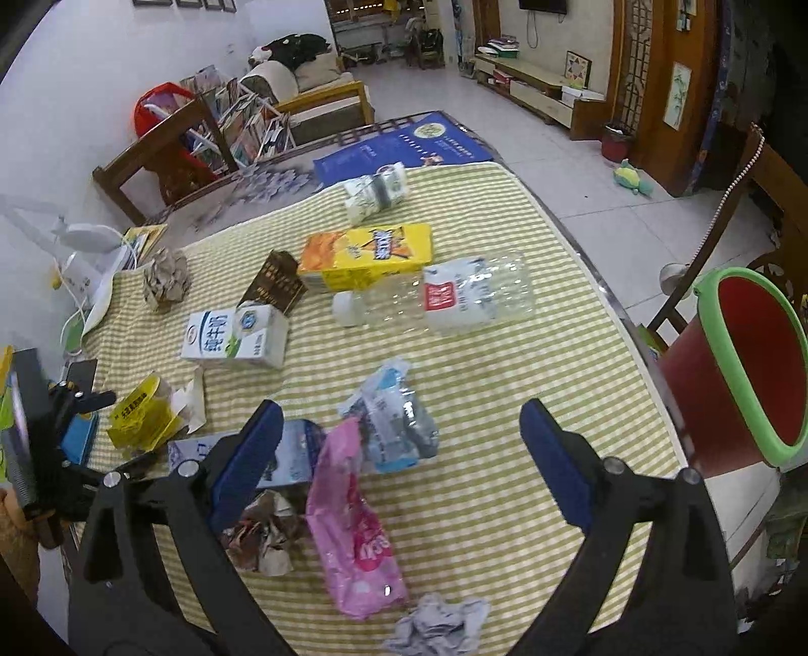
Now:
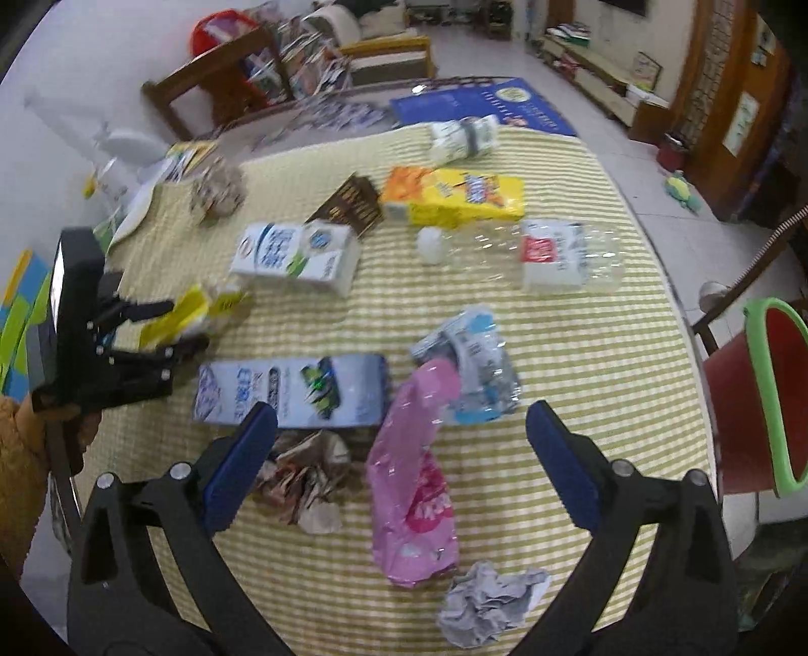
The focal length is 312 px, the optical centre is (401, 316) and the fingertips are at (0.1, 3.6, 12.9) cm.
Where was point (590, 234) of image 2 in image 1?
[495, 265]
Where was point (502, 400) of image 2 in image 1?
[417, 447]
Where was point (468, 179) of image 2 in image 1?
[376, 236]
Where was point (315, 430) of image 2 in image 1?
[261, 490]
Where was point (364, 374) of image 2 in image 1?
[295, 438]
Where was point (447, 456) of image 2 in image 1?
[384, 501]
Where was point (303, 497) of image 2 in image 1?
[259, 547]
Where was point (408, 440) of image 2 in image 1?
[333, 492]
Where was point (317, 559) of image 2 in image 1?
[278, 600]
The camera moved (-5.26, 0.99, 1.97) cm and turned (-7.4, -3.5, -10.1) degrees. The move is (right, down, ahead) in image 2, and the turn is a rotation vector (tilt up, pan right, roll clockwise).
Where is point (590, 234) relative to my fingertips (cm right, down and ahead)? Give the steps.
Match in image 1: (495, 265)
Lens distortion: too large to triangulate
Estimated depth: about 20.1 cm
Right of the camera: about 14.4 cm
Down from the camera: about -6.3 cm
From the fingertips = (right, down, depth) - fingertips = (14.4, -6.3, 20.1) - (0.1, 3.6, 12.9) = (14.3, -9.9, 7.2) cm
Would closing now pinch that exact spot? no
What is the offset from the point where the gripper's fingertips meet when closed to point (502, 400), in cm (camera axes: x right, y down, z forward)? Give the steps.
Match in image 1: (417, 447)
Lens distortion: too large to triangulate
Estimated depth: about 18.1 cm
Right of the camera: about 6.3 cm
Down from the camera: about 5.2 cm
From the fingertips = (right, down, depth) - fingertips = (6.3, 5.2, 18.1) - (0.1, 3.6, 12.9) = (6.2, 1.6, 5.2) cm
Would closing now pinch that exact spot? no
